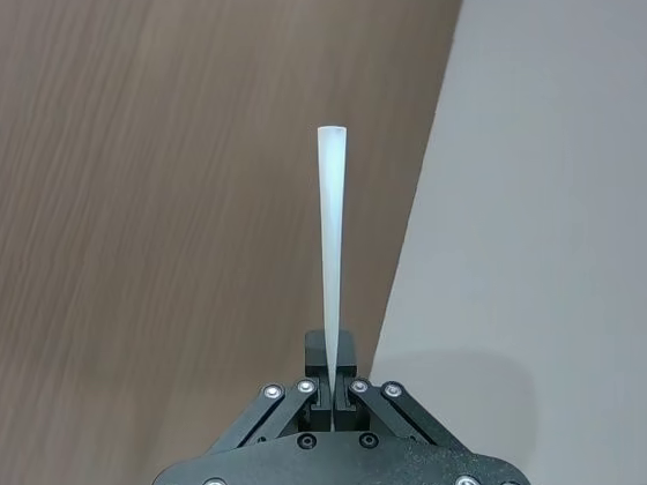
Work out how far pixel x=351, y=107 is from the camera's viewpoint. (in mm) 509 millimetres.
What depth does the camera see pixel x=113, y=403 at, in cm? 34.7 centimetres.
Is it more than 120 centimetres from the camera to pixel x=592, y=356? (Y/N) N.
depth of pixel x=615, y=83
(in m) 0.505 metres.
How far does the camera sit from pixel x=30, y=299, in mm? 272 millimetres.
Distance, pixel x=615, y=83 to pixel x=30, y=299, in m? 0.591 metres.
